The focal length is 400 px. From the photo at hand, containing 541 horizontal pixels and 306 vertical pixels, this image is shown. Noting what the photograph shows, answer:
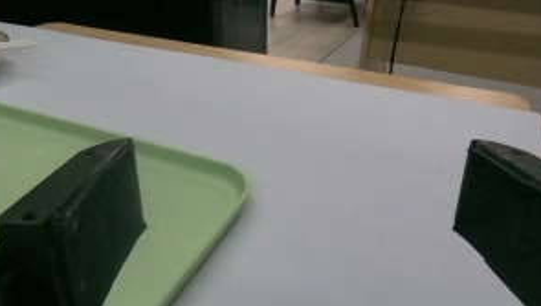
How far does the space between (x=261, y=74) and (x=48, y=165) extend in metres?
0.269

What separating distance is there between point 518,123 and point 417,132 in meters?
0.105

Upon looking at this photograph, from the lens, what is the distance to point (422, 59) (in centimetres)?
150.2

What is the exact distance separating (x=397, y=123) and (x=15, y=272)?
0.354 m

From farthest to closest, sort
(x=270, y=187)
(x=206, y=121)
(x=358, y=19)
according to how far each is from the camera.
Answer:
(x=358, y=19) → (x=206, y=121) → (x=270, y=187)

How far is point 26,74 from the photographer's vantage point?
1.575 ft

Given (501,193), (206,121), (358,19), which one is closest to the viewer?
(501,193)

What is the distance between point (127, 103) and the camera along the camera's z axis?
415mm

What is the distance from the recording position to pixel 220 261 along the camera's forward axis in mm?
230

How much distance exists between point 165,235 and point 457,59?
1472mm

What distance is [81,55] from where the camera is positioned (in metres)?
0.538

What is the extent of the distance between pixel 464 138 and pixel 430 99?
8.6 cm

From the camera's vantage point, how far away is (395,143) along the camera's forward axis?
13.62 inches

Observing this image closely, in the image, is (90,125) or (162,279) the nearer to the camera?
(162,279)

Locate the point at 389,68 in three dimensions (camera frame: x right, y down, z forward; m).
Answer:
(0.465, -0.327, 1.562)

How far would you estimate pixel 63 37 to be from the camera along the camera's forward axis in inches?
24.22

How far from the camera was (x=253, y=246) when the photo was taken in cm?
24.0

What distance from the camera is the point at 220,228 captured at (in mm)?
236

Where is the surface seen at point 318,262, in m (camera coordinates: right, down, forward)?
(0.028, 0.064, 0.227)

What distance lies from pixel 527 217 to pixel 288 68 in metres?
0.486

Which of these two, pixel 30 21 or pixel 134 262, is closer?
pixel 134 262

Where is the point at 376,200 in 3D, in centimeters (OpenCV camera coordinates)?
(7.5, 3.4, 27.7)

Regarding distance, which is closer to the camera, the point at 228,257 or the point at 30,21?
the point at 228,257
